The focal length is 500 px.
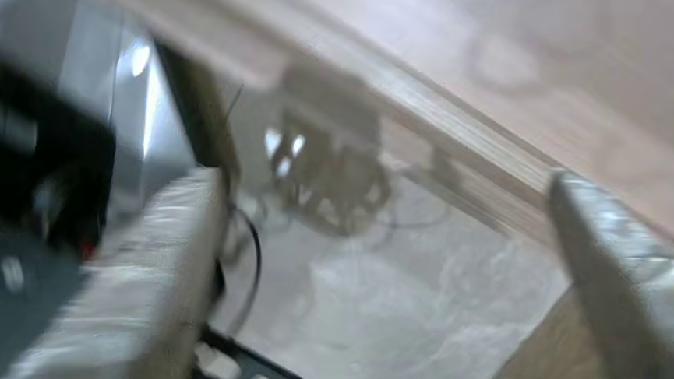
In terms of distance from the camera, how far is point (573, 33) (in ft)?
1.32

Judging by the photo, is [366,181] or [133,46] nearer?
[133,46]

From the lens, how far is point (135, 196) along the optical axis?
1.605 feet

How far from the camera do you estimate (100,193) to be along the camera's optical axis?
49.5 centimetres

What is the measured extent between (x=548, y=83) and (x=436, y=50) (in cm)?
9.7

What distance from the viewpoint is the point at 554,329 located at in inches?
28.81

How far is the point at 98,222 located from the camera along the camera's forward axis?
1.659 ft

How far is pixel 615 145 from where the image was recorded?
42.6cm

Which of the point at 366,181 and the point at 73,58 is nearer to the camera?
the point at 73,58

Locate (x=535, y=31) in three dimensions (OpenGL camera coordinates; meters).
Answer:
(0.159, 0.126, -0.405)

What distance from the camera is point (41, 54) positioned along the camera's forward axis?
0.45 metres

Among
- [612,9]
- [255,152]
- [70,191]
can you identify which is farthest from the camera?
[255,152]

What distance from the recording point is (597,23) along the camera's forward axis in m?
0.40

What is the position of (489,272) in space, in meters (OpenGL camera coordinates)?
(0.229, -0.125, -0.743)

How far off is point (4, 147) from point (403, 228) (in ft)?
1.67

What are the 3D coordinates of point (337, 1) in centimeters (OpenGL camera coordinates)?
(0.0, 14.9, -41.1)

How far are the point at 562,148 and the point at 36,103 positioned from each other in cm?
47.4

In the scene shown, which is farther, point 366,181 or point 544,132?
point 366,181

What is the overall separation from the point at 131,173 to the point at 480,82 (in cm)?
32.8

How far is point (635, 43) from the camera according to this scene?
401mm

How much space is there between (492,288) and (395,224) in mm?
174

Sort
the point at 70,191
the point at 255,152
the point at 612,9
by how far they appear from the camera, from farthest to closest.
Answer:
the point at 255,152 → the point at 70,191 → the point at 612,9

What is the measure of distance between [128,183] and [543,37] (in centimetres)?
39.0
